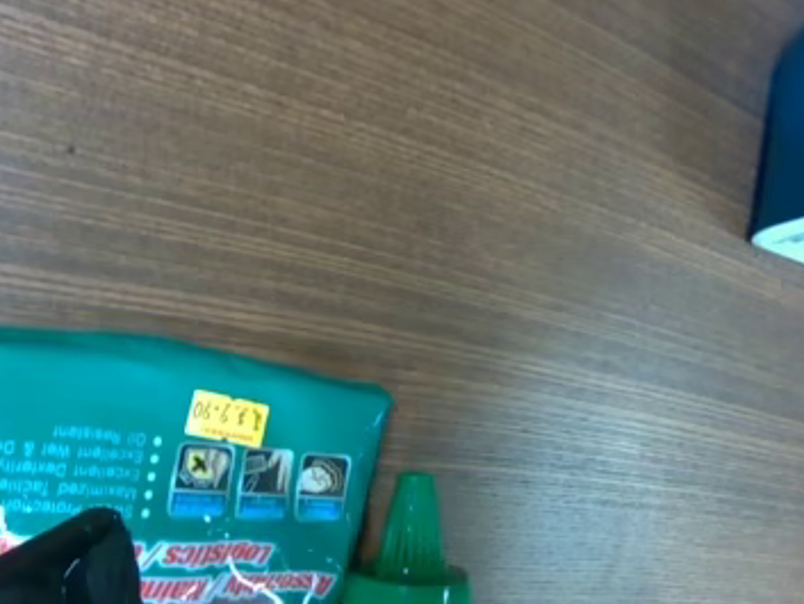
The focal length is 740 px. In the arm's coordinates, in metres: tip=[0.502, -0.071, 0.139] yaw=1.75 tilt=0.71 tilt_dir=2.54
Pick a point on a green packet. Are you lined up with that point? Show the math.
Green packet: at (1, 429)
Where the gripper would land, going straight down: (243, 414)
Offset right in the image ~ -0.058 m
Offset up in the image ~ 0.000 m
Image right, in the arm's axes = (cos(yaw), sin(yaw)) = (cos(1.75), sin(1.75)) = (-0.178, 0.984)
Image up, in the arm's axes = (-sin(yaw), cos(yaw)) = (-0.984, -0.178)
Move = offset right * image right + offset up * image up = -0.058 * (-0.178, 0.984) + 0.000 * (-0.984, -0.178) = (0.010, -0.057) m
Goal = tip + move = (0.502, -0.071) + (0.010, -0.057) = (0.512, -0.128) m
Length of the move = sqrt(0.010**2 + (-0.057)**2) = 0.058 m
Lined up (within 0.02 m)? 0.058 >= 0.02, so no
